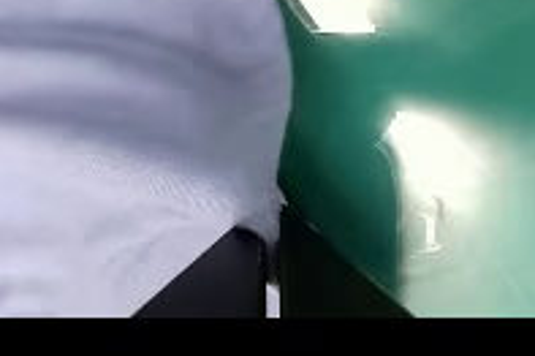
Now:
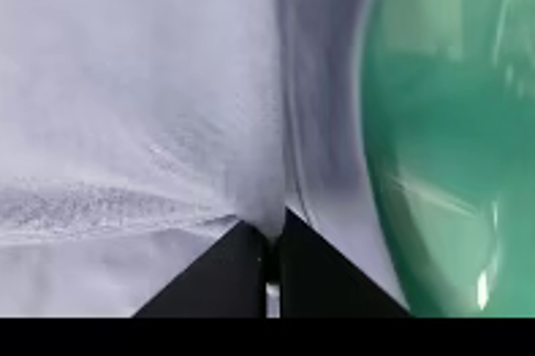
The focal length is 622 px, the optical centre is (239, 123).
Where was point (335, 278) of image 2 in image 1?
on the gripper
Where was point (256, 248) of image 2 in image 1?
on the gripper
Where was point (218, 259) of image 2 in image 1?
on the gripper
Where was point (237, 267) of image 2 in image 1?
on the gripper
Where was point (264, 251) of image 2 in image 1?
on the gripper
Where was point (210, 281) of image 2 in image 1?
on the gripper
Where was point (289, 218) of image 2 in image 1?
on the gripper
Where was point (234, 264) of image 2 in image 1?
on the gripper
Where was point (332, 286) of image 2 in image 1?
on the gripper
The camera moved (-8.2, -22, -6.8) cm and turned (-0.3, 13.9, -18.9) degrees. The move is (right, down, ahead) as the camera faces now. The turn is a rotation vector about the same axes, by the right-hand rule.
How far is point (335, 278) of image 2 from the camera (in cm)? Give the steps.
Match in image 1: it moves with the camera, so can't triangulate
Depth by eye ≈ 11.9 cm
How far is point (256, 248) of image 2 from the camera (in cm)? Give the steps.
Match in image 1: it moves with the camera, so can't triangulate
Depth by eye ≈ 13.3 cm
